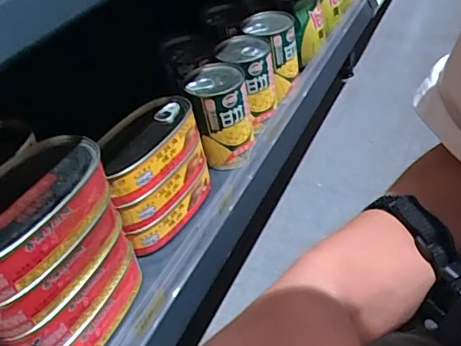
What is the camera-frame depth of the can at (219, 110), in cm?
59.8
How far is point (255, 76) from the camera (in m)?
0.608
